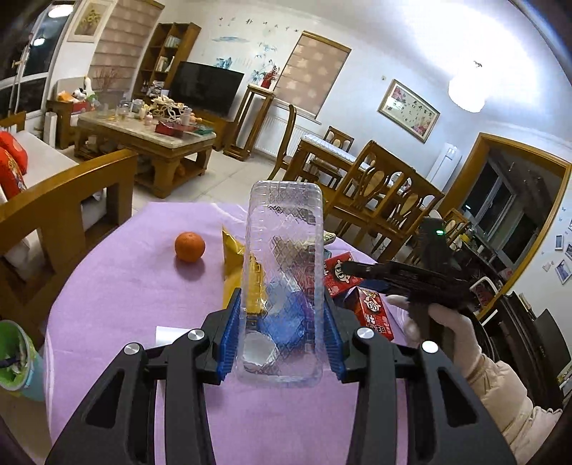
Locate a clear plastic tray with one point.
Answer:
[281, 278]

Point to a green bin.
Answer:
(18, 361)

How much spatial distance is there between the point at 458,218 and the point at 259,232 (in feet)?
10.395

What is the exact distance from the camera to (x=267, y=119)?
3216 millimetres

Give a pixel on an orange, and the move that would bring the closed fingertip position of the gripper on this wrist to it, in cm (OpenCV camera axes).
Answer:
[189,246], offset (-10.5, -2.9, 11.0)

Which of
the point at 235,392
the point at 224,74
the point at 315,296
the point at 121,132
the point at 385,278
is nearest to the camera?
the point at 315,296

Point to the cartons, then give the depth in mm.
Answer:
(371, 307), 262 mm

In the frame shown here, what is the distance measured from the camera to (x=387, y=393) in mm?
46

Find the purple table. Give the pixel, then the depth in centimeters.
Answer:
(117,304), 16.6 centimeters

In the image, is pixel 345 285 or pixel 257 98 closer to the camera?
pixel 345 285

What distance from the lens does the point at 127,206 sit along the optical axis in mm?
849

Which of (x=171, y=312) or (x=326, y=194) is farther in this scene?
(x=326, y=194)

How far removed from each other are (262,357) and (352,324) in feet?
0.143

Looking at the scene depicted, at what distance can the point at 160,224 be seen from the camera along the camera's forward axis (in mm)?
273

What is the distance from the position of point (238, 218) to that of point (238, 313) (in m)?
0.275

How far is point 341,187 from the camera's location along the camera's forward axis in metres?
1.503

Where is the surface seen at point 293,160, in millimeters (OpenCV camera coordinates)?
(116, -737, 1927)

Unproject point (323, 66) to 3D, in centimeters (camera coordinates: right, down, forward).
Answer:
(67.5, -275.5, 264.4)

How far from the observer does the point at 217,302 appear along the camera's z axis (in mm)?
225

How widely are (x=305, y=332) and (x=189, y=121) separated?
82.53 inches

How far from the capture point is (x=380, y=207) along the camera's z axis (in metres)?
1.620

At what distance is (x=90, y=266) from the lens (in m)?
0.175
